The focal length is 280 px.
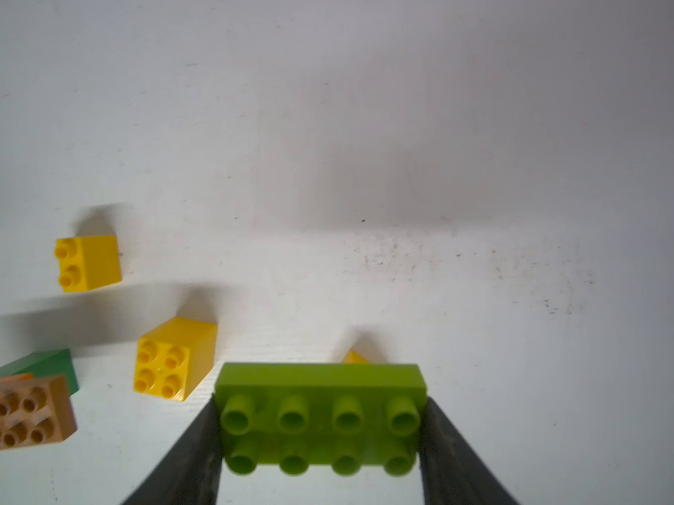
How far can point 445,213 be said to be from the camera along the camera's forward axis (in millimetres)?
194

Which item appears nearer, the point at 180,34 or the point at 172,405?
the point at 180,34

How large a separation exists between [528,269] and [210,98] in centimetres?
23.8

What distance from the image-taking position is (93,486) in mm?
209

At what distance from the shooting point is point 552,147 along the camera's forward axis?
192 millimetres

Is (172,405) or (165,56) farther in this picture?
(172,405)

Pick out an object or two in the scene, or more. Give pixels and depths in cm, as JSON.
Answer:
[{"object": "lime oblong brick", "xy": [321, 378], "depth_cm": 8.1}]

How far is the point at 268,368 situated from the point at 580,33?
0.255 metres

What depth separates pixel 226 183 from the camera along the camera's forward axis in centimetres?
18.9

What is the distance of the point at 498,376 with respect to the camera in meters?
0.205

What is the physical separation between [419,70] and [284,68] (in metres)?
0.087

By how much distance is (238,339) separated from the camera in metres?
0.200

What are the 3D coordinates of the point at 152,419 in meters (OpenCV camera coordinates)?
(-0.139, 0.117, 0.204)

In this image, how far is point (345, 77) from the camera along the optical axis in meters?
0.185

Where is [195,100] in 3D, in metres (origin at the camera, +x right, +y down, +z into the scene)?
(-0.096, -0.096, 0.184)

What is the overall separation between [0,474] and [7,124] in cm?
25.1

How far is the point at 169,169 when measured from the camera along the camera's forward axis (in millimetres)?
188
